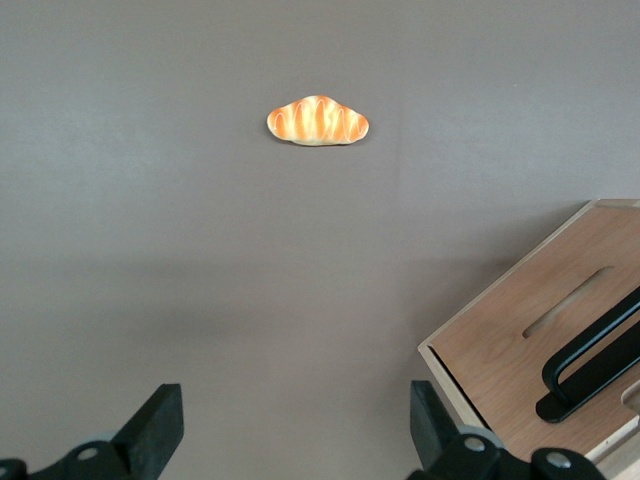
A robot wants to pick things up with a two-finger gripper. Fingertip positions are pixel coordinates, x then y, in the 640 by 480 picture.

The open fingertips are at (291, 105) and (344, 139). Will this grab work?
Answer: No

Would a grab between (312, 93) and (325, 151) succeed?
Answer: Yes

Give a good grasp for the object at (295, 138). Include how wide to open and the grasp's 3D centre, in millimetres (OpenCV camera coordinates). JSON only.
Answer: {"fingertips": [[316, 90], [319, 154]], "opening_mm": 85, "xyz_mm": [-6, -168, 529]}

